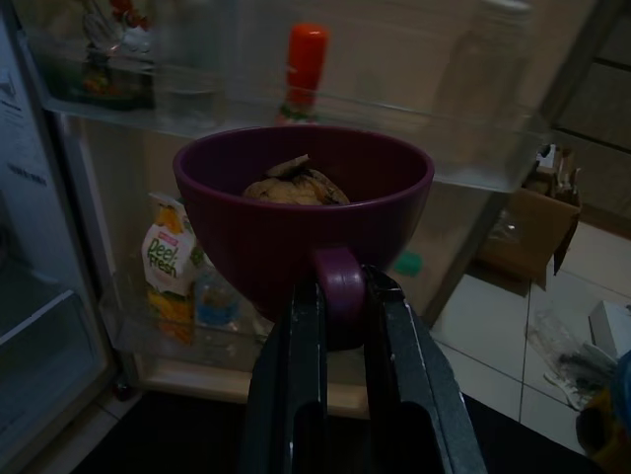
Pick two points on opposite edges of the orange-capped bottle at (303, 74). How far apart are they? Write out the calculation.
Real size ≈ 2.3 cm
Opposite edges: (287, 72), (320, 77)
Size in the image = √((320 - 287)² + (77 - 72)²) = 33 px
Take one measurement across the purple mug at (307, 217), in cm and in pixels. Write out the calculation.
Real size ≈ 7.9 cm
Opposite edges: (174, 159), (396, 257)
Size in the image = √((396 - 174)² + (257 - 159)²) = 243 px
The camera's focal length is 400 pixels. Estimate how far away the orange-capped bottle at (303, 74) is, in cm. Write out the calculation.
Distance = focal length × real size / size in the image = 400 × 2.3 / 33 = 27.9 cm
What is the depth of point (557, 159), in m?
1.180
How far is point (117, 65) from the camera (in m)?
0.293
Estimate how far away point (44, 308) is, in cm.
60.4
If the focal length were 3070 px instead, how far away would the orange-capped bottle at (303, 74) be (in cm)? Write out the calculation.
Distance = focal length × real size / size in the image = 3070 × 2.3 / 33 = 214.0 cm
